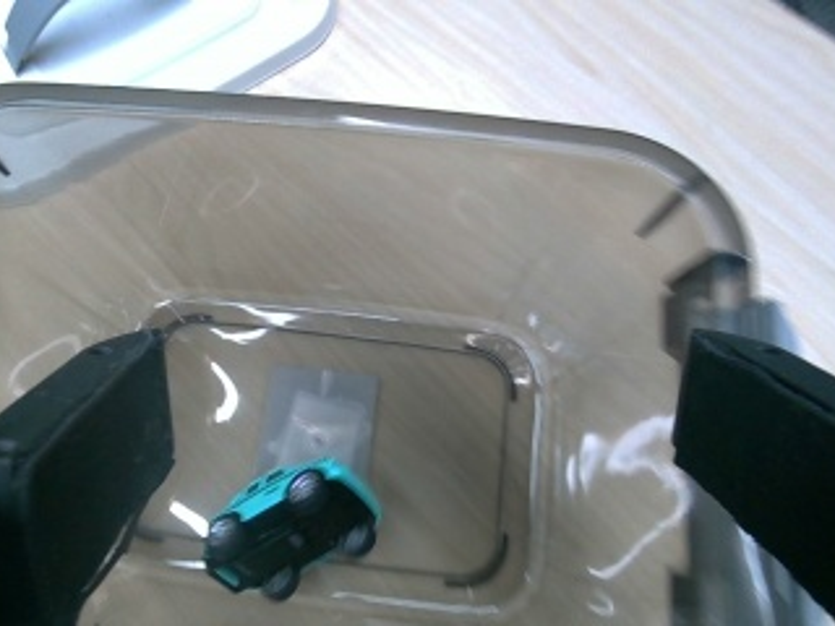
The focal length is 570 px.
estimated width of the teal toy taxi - 38mm
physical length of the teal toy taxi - 66mm
